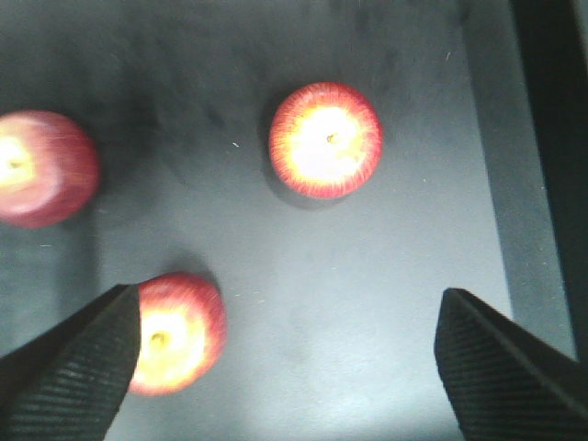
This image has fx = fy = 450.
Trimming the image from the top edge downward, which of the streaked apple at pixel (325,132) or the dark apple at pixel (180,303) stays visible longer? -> The dark apple.
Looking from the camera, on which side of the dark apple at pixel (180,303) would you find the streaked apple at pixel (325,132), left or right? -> Right.
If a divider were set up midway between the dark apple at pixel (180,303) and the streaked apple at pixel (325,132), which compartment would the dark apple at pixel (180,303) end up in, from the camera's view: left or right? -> Left.
